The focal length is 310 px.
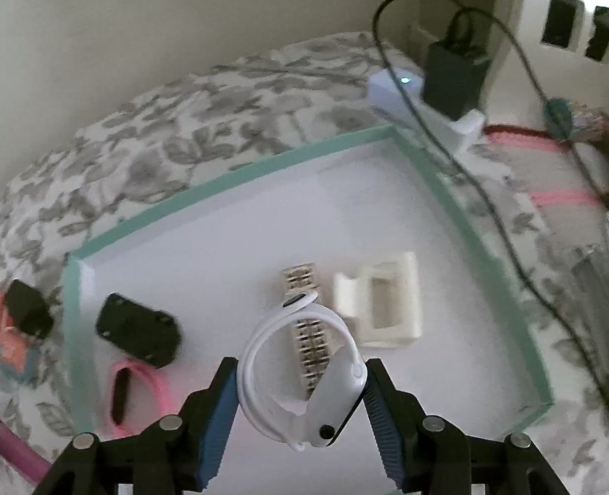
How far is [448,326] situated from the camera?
17.2 centimetres

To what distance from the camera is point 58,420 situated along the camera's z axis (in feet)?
0.540

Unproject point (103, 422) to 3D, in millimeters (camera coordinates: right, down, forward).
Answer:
(-147, 122, 160)

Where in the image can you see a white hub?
[382,89]

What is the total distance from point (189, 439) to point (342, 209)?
184mm

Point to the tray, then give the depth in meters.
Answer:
(243, 178), 0.224 meters

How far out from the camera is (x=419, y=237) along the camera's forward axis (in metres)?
0.205

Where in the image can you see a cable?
(491,206)

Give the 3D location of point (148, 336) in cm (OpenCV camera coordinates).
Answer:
(-9.6, 5.3, 16.6)

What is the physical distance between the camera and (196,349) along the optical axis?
183 mm

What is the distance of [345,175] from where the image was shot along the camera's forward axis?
237 mm

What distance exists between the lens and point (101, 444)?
0.059m

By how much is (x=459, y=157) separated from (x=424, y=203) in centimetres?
7.4

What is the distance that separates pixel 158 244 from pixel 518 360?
0.901ft

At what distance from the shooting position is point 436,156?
24.4 cm

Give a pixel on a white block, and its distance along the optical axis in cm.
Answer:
(385, 302), 16.1 cm

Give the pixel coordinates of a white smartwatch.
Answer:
(308,387)

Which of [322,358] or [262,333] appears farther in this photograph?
[322,358]

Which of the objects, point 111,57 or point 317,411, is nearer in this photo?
point 317,411

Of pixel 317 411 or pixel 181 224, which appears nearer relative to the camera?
pixel 317 411

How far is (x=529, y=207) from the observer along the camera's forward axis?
0.212 m

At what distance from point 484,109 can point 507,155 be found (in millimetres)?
56
